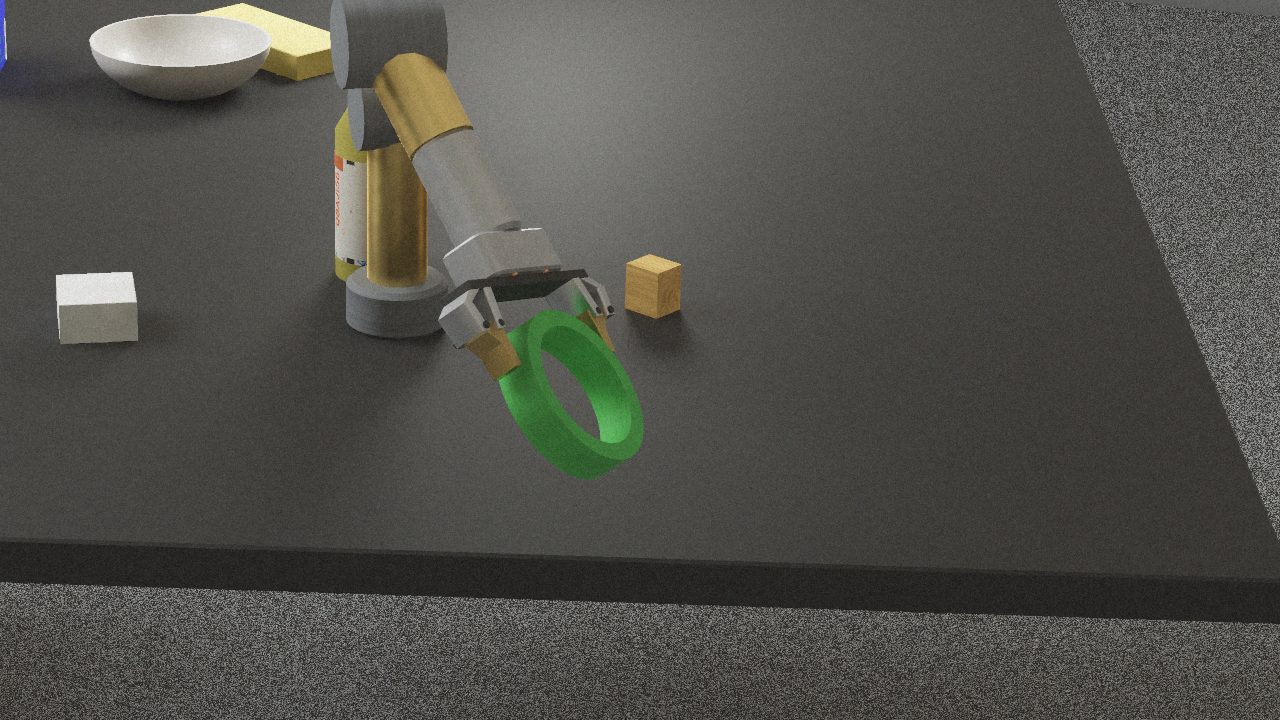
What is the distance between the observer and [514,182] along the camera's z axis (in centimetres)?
251.3

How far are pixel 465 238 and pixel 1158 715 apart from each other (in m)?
1.693

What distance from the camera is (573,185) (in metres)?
2.511

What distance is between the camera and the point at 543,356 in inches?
85.92

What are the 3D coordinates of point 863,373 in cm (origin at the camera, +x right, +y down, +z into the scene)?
(15.2, 0.9, 217.3)

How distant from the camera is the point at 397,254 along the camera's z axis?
218.8 centimetres

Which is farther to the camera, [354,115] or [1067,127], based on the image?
[1067,127]

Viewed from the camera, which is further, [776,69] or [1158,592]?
[776,69]

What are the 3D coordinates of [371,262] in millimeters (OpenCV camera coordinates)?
(-185, -67, 2199)

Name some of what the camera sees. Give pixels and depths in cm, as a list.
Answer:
- bowl (180, 54): 275.3 cm

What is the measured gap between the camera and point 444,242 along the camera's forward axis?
238.3cm

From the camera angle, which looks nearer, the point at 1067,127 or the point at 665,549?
the point at 665,549

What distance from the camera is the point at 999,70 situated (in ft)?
9.299

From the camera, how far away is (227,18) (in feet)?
9.037

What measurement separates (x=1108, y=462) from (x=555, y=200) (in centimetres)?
59.5

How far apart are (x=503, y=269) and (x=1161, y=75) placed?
3785mm

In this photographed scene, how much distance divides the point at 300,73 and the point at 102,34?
17.0 cm

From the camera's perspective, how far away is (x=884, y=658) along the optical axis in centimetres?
342.3
